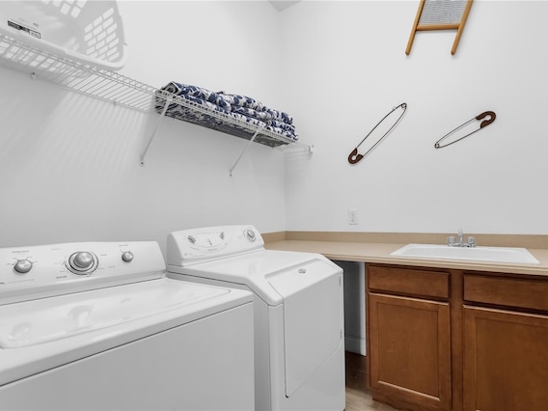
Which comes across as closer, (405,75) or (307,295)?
(307,295)

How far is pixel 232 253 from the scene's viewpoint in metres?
1.72

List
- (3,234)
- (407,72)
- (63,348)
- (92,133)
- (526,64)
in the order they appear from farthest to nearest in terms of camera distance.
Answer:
(407,72) → (526,64) → (92,133) → (3,234) → (63,348)

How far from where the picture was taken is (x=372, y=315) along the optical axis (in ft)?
5.82

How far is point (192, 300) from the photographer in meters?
0.99

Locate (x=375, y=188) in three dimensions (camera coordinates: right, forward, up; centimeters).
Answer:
(77, 240, 13)

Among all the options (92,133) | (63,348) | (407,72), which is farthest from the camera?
(407,72)

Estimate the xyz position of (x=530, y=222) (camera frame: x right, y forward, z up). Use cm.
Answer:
(152, 189, -10)

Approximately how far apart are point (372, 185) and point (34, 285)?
2.09 m

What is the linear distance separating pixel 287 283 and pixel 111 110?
3.80ft

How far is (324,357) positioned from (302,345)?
0.80 feet

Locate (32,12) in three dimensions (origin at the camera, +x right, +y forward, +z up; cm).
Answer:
(-88, 117, 70)

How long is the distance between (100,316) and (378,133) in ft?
7.04

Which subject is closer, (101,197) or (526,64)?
(101,197)

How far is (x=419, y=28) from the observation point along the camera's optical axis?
220 centimetres

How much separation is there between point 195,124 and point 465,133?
5.68 feet

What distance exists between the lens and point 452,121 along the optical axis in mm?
2124

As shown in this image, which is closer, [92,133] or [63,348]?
[63,348]

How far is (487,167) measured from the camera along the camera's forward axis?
6.61 feet

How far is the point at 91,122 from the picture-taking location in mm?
1452

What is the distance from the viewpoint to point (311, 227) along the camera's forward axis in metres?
2.68

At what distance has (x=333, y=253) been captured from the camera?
6.19ft

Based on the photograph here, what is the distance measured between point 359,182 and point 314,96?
2.76 ft
